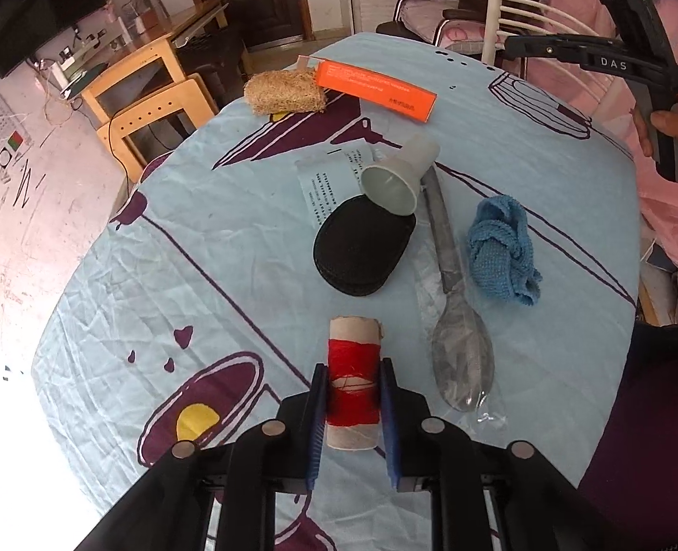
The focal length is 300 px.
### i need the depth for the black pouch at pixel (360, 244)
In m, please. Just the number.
0.147

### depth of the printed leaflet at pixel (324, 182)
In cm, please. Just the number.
17.2

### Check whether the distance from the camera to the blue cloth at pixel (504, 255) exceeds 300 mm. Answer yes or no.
no

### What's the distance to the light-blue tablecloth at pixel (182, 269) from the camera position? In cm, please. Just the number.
17.3

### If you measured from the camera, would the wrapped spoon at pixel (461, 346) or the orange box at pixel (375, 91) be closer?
wrapped spoon

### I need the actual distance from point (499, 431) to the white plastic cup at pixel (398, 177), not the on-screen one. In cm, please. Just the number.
13.2

